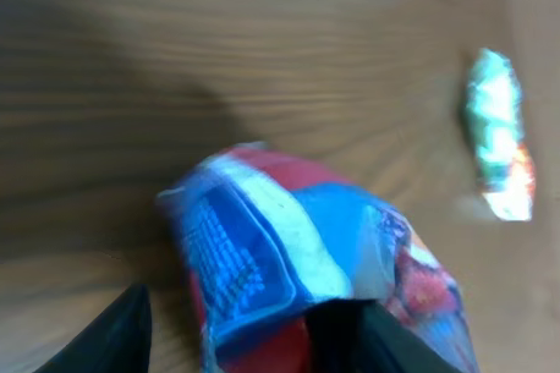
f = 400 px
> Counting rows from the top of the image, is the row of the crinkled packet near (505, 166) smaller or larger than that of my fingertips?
Smaller.
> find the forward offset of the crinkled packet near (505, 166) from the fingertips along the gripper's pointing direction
31.7 centimeters.
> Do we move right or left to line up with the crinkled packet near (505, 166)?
Right.
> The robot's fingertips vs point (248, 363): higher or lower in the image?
Higher.
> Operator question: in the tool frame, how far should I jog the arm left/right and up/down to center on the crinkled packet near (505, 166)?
Right 28.9 centimeters, then down 10.2 centimeters.
